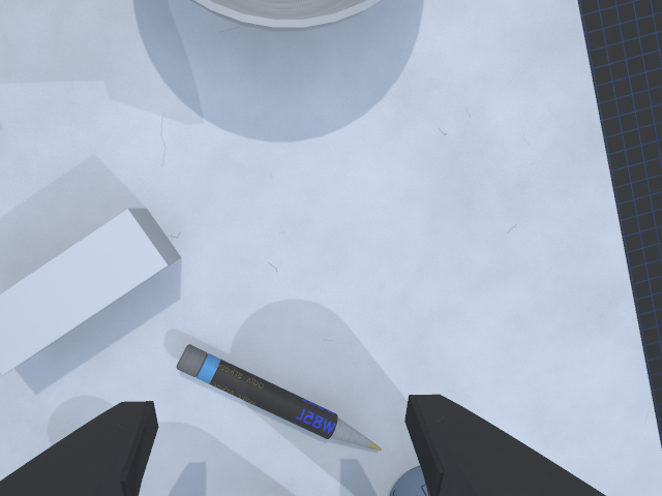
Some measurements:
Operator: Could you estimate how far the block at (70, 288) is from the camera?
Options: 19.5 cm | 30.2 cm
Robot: 19.5 cm
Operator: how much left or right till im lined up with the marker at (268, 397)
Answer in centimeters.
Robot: left: 0.7 cm
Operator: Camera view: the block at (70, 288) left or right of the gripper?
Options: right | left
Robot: left
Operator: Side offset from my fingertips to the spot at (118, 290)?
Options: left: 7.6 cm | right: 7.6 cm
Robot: left: 7.6 cm
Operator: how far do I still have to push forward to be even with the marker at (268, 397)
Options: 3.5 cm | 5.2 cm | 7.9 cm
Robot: 7.9 cm
